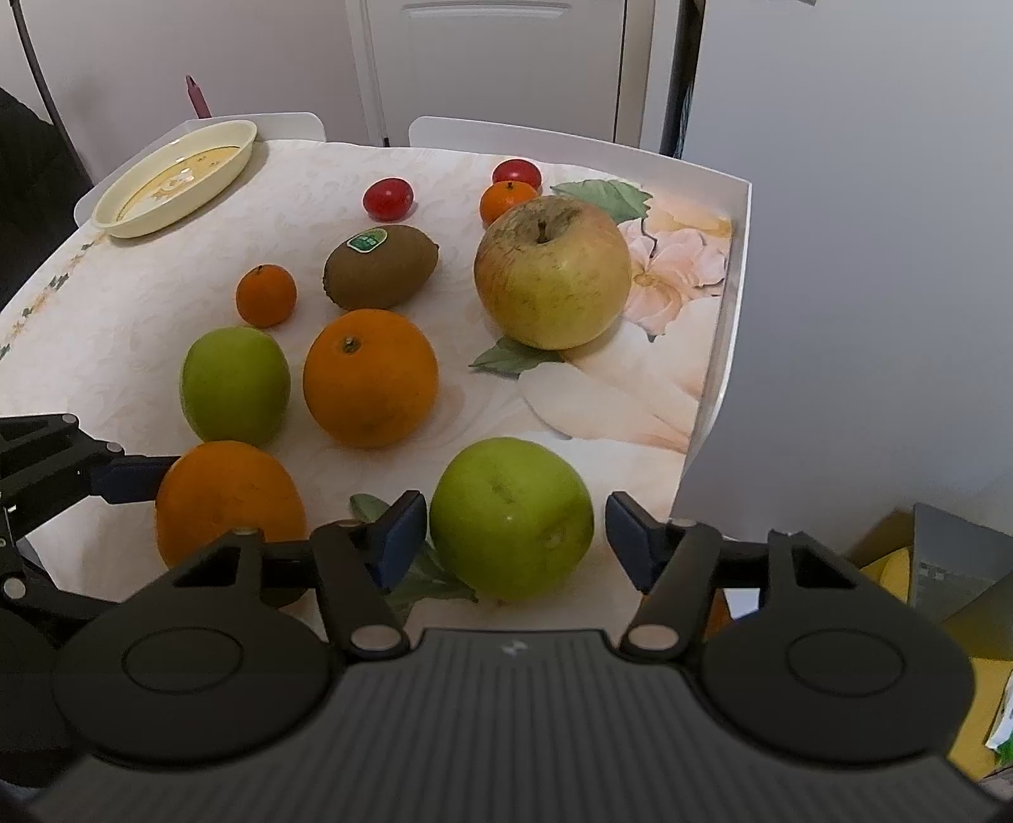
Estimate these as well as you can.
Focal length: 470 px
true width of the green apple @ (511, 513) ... 5 cm.
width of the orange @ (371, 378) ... 6 cm.
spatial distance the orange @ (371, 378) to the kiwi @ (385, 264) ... 8 cm.
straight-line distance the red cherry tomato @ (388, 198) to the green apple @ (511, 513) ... 25 cm.
